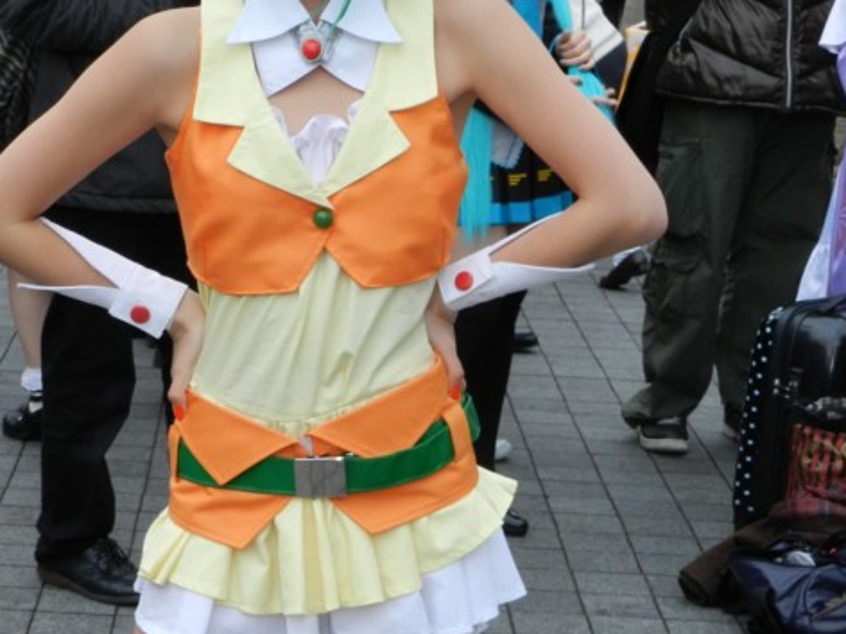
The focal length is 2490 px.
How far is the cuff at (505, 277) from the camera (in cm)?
245.0
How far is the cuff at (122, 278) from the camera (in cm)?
244.0
